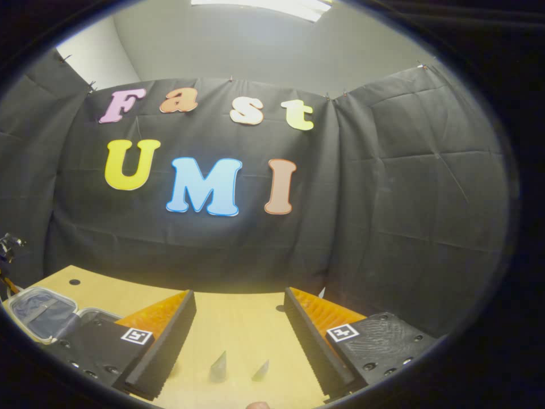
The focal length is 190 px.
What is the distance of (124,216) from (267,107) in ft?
3.251

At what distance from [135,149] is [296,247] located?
971mm

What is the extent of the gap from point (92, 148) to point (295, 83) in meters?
1.425

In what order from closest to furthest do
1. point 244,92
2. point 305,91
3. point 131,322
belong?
point 131,322
point 244,92
point 305,91

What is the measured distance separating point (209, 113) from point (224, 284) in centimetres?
97.2

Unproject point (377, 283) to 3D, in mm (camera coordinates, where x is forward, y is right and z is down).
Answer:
(652, 500, 391)

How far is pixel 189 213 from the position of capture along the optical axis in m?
0.728

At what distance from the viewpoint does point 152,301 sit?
1.463 feet

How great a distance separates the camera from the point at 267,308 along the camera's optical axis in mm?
581

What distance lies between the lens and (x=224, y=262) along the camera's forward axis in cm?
75.7

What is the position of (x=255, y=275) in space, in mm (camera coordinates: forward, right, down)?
(795, -68, 381)

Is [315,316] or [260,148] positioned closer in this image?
[315,316]

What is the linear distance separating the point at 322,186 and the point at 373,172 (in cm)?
28.6

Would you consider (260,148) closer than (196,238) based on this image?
No

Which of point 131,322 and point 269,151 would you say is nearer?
point 131,322

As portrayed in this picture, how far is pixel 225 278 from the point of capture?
0.753m

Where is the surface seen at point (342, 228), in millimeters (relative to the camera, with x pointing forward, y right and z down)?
(890, 369, 134)

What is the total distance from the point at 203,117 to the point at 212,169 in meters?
0.334

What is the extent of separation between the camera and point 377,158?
0.793 metres

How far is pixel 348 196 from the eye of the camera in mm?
900

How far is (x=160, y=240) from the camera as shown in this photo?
67.7 centimetres

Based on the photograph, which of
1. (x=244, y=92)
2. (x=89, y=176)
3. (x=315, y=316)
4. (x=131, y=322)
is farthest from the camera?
(x=244, y=92)

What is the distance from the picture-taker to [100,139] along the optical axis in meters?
0.589
